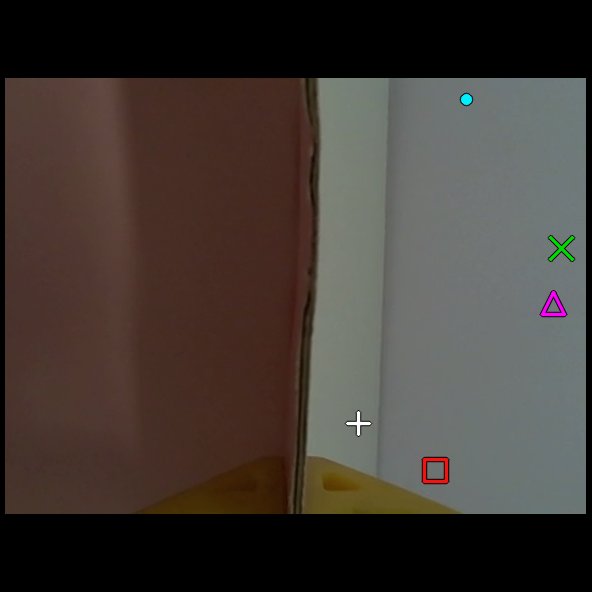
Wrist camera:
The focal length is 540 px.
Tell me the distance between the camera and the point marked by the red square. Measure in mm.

654

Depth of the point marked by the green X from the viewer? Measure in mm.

521

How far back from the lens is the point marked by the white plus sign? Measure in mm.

532

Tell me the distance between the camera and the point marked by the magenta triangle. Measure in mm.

541

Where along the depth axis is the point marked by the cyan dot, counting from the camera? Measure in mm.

514

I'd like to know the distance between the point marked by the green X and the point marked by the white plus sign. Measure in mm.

260

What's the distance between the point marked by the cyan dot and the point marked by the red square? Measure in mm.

423

